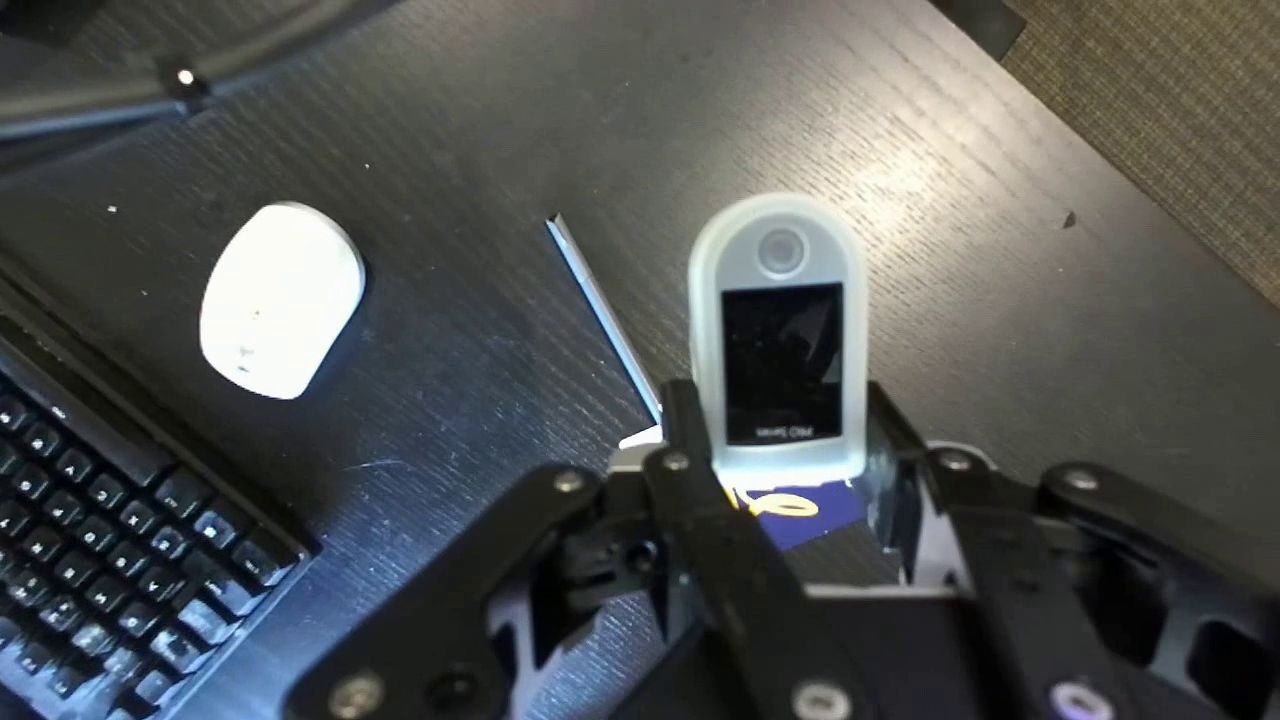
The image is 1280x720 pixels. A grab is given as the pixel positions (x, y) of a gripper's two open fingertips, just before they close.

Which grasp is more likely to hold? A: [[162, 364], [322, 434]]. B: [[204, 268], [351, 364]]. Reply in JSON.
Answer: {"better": "B", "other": "misses"}

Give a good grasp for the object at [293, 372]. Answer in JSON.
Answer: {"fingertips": [[212, 254], [372, 333]]}

